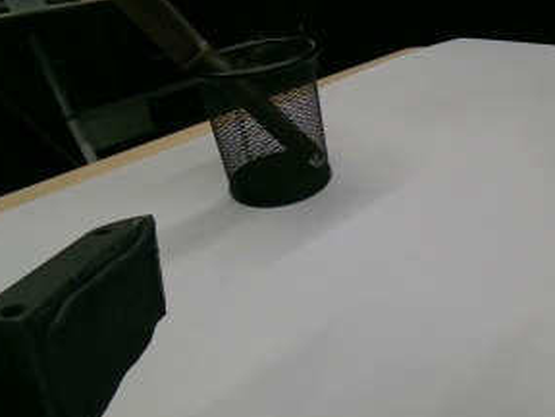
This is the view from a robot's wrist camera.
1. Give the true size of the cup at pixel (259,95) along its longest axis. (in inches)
4.7 in
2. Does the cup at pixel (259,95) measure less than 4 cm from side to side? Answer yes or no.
No
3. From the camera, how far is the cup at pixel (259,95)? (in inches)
10.5 in
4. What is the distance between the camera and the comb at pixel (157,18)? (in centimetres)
24.4 cm
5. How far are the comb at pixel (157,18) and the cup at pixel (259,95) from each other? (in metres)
0.072 m
